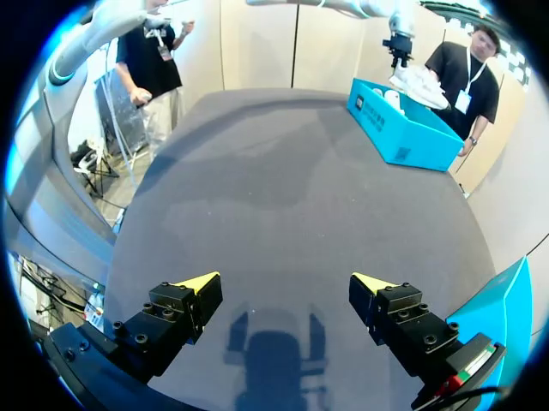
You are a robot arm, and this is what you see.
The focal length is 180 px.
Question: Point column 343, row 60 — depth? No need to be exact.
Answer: around 116 cm

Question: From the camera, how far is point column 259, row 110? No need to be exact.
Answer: around 55 cm

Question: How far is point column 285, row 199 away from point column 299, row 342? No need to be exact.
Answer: around 24 cm

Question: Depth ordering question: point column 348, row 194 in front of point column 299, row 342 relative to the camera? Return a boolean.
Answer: false

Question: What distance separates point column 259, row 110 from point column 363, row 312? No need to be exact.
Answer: around 63 cm

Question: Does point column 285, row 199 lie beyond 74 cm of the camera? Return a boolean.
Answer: false

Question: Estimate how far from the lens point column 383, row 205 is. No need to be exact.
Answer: around 34 cm

